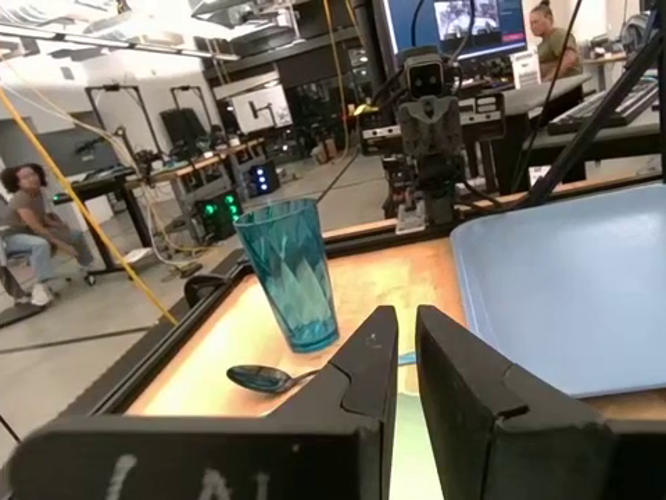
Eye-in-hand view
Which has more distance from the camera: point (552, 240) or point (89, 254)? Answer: point (89, 254)
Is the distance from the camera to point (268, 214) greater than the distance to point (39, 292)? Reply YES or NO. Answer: NO
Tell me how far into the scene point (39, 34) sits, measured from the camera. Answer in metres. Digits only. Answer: 4.452
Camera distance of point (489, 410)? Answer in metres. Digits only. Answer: 0.059
